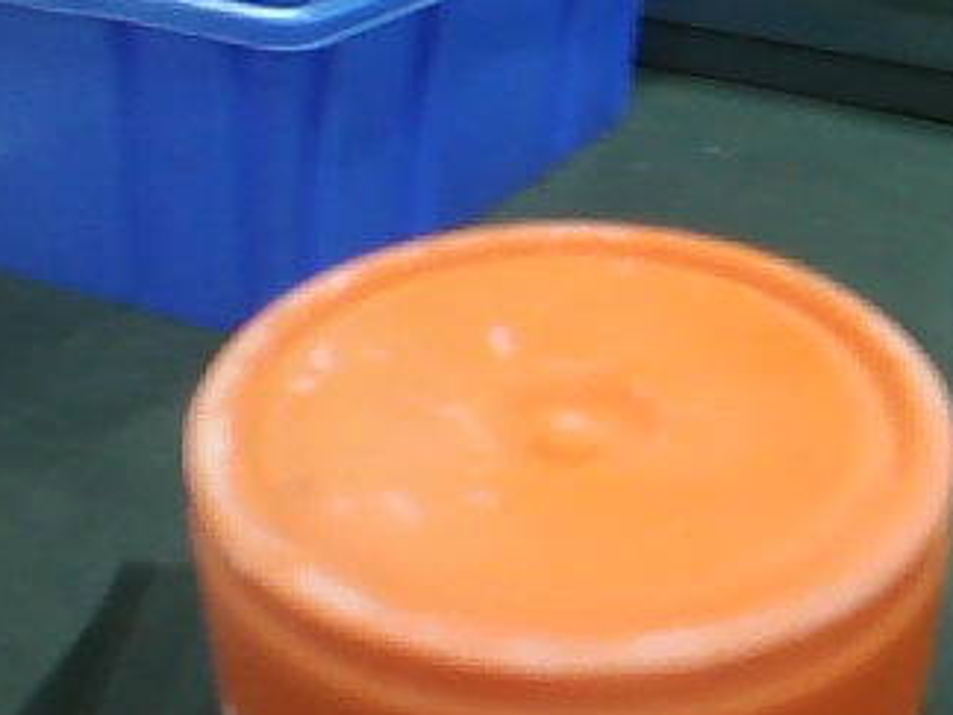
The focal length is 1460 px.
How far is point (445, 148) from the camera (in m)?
0.815
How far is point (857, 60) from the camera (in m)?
1.147
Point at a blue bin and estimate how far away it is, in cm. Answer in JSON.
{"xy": [169, 80], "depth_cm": 67.4}
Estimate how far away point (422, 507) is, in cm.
8.3
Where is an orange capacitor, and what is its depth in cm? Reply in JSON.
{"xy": [572, 510], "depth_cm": 8.3}
